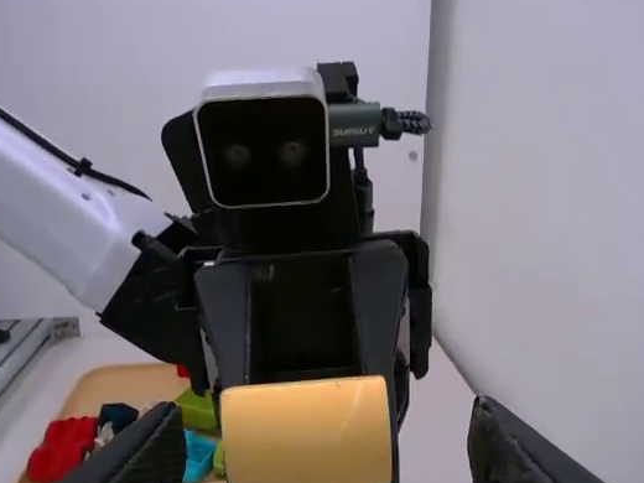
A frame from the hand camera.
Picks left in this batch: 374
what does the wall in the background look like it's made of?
smooth white-painted board or plaster
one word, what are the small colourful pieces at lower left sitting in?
Tray
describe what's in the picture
A white and black robot arm with a camera on its wrist is holding a yellow-orange block, with a tan tray of colourful pieces at lower left and white walls behind.
What's the camera's distance to the spot located at (x=354, y=124)? Report lengths in cm. A rough figure will do. Return JSON.
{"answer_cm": 17}
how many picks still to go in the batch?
There are 374 picks left.
How far off is the green block located at (x=197, y=411) from the spot located at (x=354, y=124)? Report lengths in cm. A rough figure will do. Return JSON.
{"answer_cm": 51}
